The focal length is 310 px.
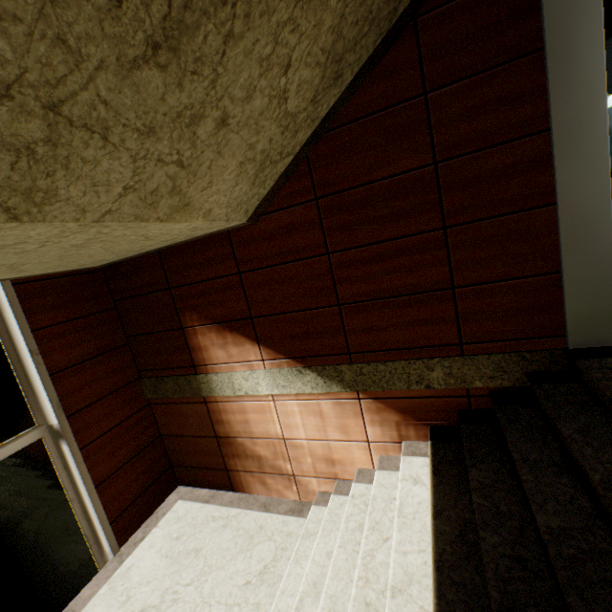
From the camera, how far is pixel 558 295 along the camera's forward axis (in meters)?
2.32

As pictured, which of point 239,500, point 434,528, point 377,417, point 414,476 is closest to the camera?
point 434,528

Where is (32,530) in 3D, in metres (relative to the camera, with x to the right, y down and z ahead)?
(-2.76, 2.27, 3.10)

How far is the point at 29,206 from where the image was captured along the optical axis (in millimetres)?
1223

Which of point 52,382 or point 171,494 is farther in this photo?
point 171,494

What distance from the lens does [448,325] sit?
2.65 m

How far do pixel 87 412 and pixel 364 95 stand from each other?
433 centimetres

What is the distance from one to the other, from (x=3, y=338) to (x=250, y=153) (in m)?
3.17

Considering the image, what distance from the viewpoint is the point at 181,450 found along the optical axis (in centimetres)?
432

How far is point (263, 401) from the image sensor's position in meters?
3.58

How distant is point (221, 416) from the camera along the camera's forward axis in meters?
3.88

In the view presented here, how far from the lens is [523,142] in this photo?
2.17m

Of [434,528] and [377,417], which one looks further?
[377,417]

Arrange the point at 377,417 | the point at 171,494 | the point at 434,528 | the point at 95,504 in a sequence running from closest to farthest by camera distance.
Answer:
the point at 434,528, the point at 377,417, the point at 95,504, the point at 171,494

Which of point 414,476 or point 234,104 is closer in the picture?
point 234,104

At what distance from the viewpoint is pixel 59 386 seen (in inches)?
131

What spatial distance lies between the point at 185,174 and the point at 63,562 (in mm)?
4284

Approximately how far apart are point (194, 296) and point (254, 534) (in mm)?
2767

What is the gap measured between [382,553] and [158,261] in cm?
355

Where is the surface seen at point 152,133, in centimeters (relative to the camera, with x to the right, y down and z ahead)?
(-69, -78, 138)

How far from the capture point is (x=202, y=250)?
3.35m

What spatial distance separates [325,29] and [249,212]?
1408mm

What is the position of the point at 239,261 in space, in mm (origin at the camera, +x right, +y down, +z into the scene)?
(-699, -468, 3219)
